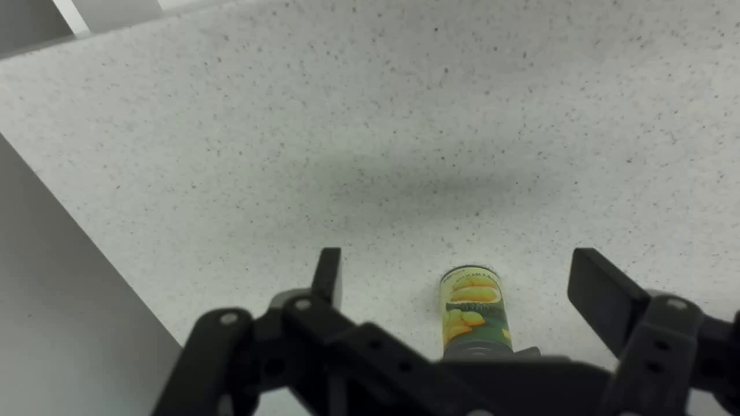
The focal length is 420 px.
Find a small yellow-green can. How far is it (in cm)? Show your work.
Location: (476, 337)
Edge pixels: (442, 314), (504, 310)
Size in pixels = sqrt((504 - 442)**2 + (314 - 310)**2) = 62 px
Physical size ~ 4.0 cm
Distance = focal length * physical size / size in pixels = 420 * 4.0 / 62 = 27.1 cm
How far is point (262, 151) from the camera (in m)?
0.255
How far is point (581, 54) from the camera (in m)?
0.200
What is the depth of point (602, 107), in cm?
21.5
